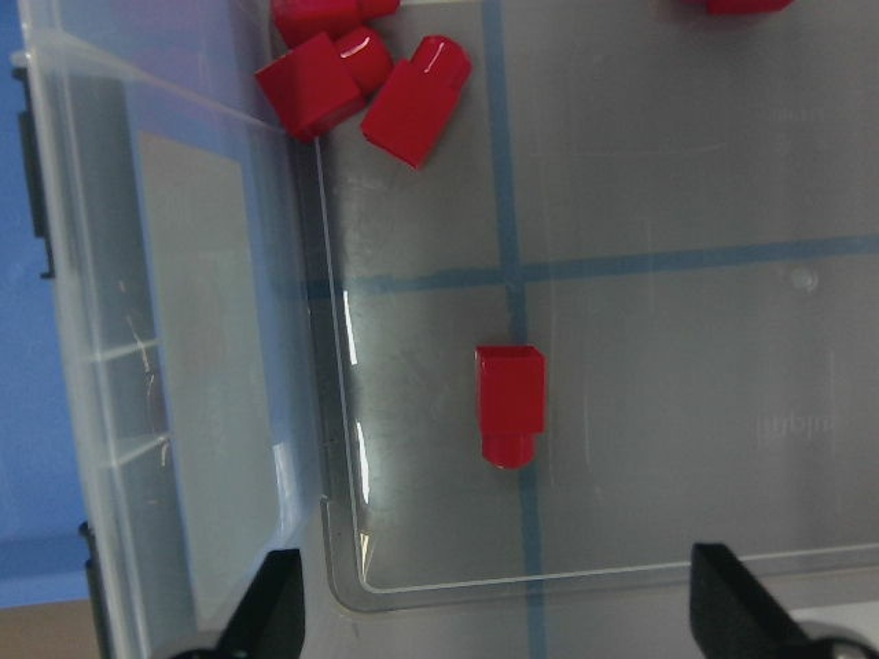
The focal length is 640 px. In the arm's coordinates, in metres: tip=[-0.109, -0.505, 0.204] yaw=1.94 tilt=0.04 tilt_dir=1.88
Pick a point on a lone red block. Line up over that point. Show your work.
Lone red block: at (511, 401)
Going straight down, the gripper lands at: (455, 401)
Offset right in the picture ≈ 0.025 m
Offset up in the picture ≈ 0.009 m
Picture right, in the arm's axes = (cos(yaw), sin(yaw)) = (cos(1.94), sin(1.94)) = (-0.361, 0.933)
Picture up, in the arm's axes = (-sin(yaw), cos(yaw)) = (-0.933, -0.361)
Move = offset right × picture right + offset up × picture up = 0.025 × (-0.361, 0.933) + 0.009 × (-0.933, -0.361) = (-0.017, 0.020) m
Target = tip + move = (-0.109, -0.505) + (-0.017, 0.020) = (-0.126, -0.485) m
Distance to move = √((-0.017)² + 0.020²) = 0.026 m
Lined up to begin with (within 0.02 m)? 0.026 ≥ 0.02, so no
